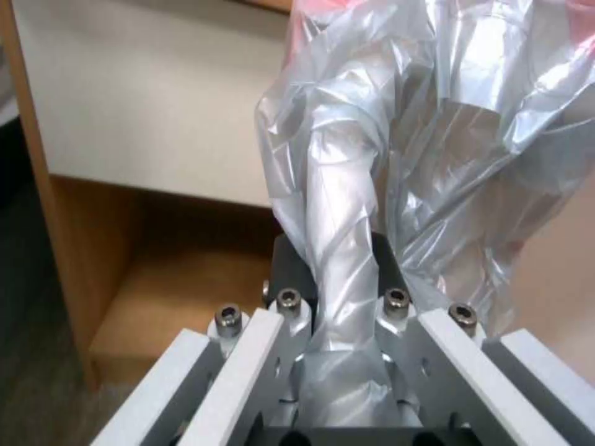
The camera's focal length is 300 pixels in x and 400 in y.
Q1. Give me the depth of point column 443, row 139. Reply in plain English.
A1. Point column 443, row 139 appears at a camera distance of 13.3 cm.

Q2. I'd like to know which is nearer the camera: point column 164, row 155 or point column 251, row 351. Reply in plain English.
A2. Between point column 164, row 155 and point column 251, row 351, the one that comes first in depth is point column 251, row 351.

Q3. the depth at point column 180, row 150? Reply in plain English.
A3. From the lens, point column 180, row 150 is about 29.8 cm away.

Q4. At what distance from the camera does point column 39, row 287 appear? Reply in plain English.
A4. In this image, the depth of point column 39, row 287 is roughly 48.0 cm.

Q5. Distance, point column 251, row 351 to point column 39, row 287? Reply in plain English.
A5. The vector from point column 251, row 351 to point column 39, row 287 has a length of 57.1 cm.

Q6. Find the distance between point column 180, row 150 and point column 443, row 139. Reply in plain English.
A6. distance from point column 180, row 150 to point column 443, row 139 is roughly 24.5 cm

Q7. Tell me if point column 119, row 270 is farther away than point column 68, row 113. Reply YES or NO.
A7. YES

